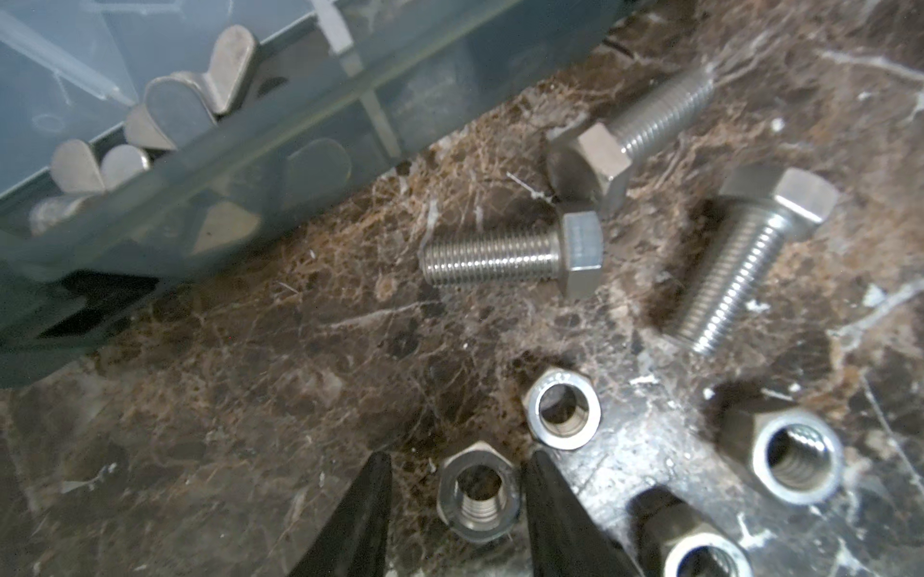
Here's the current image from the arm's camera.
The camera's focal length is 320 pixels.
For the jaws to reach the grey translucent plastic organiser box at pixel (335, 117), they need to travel 27 millimeters left, 87 millimeters up and 16 millimeters forward.
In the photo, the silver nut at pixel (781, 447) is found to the right of the gripper.
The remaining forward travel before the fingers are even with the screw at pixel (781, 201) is 21 millimeters.
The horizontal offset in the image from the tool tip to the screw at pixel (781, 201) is 82 millimeters right.
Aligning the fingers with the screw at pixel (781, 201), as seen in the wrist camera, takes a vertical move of 69 millimeters up.
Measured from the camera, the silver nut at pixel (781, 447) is 98 millimeters away.
